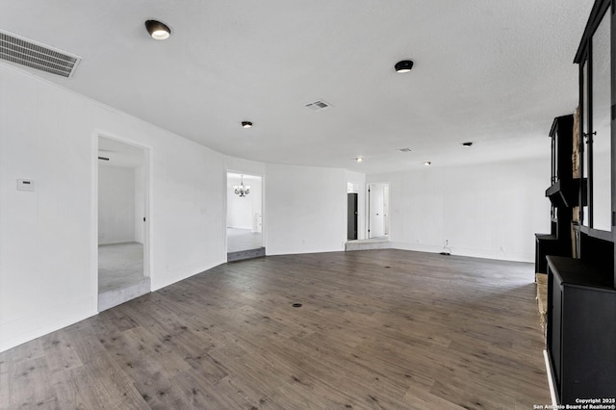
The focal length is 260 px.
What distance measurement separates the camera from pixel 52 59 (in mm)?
2299

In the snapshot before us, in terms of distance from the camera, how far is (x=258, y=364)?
7.56 ft

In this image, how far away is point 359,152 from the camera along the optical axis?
591 centimetres

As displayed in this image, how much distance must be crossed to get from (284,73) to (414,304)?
11.2 feet

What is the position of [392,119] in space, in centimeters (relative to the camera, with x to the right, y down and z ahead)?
(120, -121, 374)

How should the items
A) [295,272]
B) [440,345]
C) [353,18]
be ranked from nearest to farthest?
1. [353,18]
2. [440,345]
3. [295,272]

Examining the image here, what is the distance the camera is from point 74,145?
10.2 feet

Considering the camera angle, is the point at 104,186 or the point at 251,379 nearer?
the point at 251,379

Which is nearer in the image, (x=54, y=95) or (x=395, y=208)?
(x=54, y=95)

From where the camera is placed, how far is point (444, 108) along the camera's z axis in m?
3.30

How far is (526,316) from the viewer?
3.33m

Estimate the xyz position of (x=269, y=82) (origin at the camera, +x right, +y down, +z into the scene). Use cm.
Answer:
(-38, -123, 264)

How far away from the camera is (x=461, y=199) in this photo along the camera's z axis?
305 inches

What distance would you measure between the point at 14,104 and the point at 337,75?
3.15 meters

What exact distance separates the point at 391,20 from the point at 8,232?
12.4 ft

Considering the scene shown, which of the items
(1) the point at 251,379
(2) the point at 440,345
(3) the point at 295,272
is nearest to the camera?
(1) the point at 251,379

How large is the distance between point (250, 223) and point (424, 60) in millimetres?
11823

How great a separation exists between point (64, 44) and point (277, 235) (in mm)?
5955

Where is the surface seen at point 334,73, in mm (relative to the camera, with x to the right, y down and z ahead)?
(246, -1223, 2453)

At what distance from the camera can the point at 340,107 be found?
327 centimetres

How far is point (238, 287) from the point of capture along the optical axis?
451cm

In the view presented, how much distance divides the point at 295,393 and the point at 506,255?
7.34 metres

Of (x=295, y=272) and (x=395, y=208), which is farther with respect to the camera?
(x=395, y=208)
